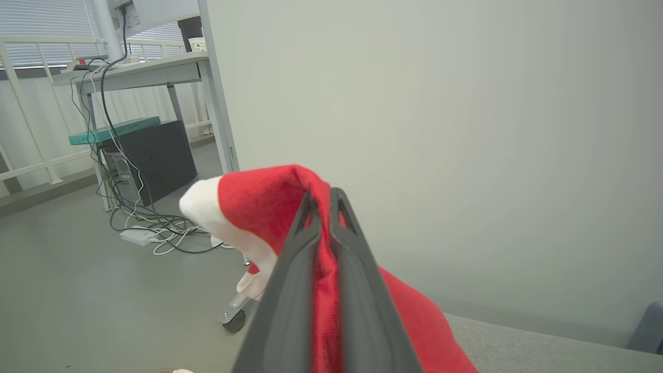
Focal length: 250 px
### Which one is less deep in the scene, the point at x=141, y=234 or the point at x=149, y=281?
The point at x=149, y=281

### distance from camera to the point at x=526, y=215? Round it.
About 47 centimeters

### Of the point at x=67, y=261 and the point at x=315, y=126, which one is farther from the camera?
The point at x=67, y=261

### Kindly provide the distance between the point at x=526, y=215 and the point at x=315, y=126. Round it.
About 46 centimeters

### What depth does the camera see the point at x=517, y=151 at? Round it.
About 44 centimeters

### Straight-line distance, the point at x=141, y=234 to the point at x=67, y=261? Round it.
About 30 centimeters

